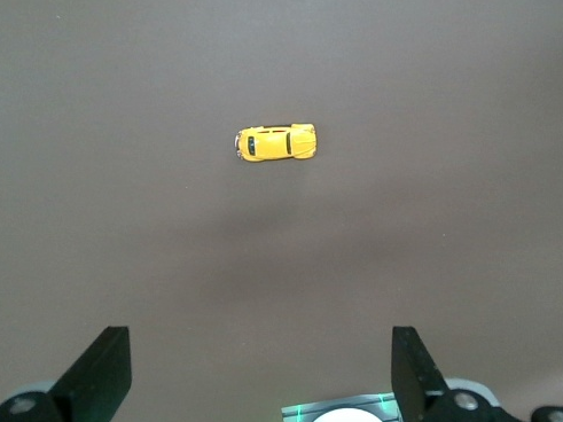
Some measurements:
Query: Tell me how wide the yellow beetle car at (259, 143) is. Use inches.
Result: Looks like 1.7in.
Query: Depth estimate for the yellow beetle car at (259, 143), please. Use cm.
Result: It's 59.2cm away.
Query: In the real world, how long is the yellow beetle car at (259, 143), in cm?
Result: Maybe 10.9cm.
